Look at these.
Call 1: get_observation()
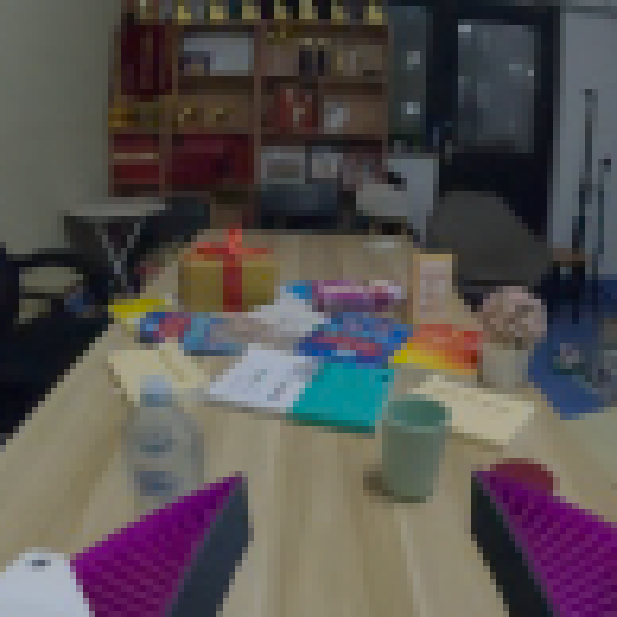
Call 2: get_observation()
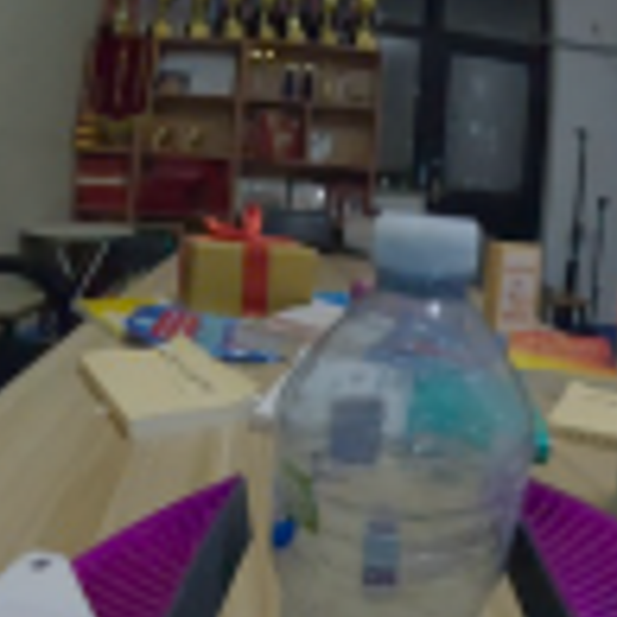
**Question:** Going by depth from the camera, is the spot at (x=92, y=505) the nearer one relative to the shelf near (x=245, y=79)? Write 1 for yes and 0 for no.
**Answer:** 1

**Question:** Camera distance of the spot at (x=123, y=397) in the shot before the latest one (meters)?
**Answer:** Looks like 0.848m.

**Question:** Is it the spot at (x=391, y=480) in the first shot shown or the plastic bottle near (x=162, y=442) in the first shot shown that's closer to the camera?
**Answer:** The closer one is the plastic bottle near (x=162, y=442) in the first shot shown.

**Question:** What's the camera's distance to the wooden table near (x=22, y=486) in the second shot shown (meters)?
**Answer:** Around 0.341m.

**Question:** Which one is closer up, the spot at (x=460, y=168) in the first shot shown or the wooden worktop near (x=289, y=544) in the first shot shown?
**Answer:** Going with the wooden worktop near (x=289, y=544) in the first shot shown.

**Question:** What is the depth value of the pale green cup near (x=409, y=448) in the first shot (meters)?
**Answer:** About 0.597m from the camera.

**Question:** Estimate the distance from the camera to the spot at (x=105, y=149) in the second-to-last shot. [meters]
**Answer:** 3.365m, roughly.

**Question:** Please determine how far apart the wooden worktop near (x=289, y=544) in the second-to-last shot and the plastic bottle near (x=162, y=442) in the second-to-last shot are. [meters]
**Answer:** It's about 0.207m.

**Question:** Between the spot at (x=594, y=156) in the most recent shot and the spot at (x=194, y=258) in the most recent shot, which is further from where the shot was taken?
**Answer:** the spot at (x=594, y=156) in the most recent shot

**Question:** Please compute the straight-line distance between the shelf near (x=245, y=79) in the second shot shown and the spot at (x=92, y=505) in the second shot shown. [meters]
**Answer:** I get 3.091m.

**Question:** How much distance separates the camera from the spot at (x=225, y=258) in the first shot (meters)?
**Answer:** 1.206m from the camera.

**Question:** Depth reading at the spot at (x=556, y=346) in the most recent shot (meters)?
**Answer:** Looks like 0.725m.

